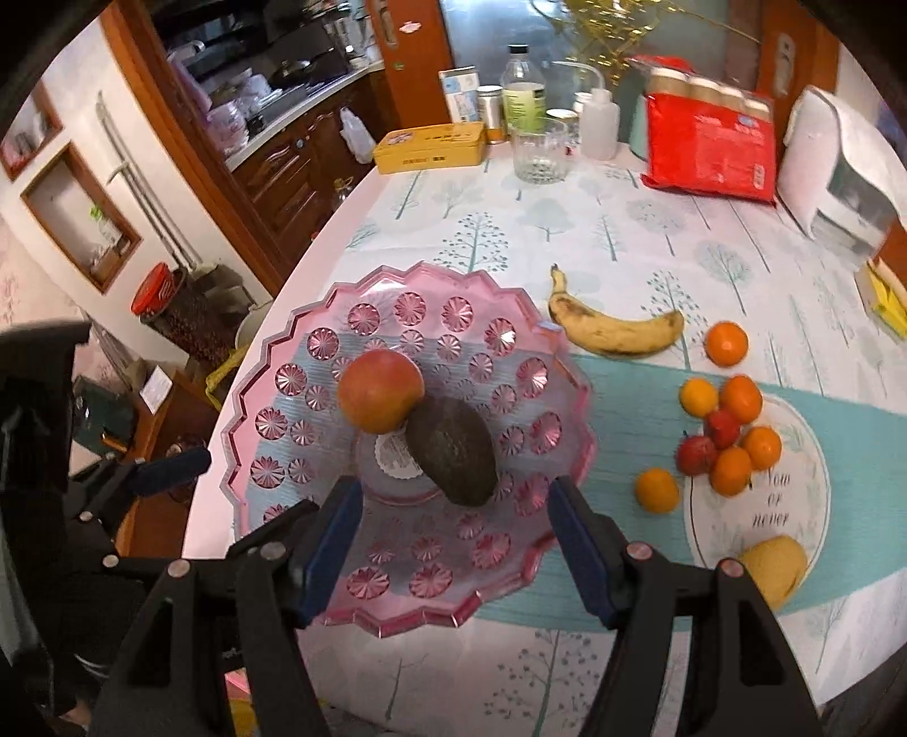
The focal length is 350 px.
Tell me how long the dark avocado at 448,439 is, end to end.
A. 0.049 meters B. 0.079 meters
B
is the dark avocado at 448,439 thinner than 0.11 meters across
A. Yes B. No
A
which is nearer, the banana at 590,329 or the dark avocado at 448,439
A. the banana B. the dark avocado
B
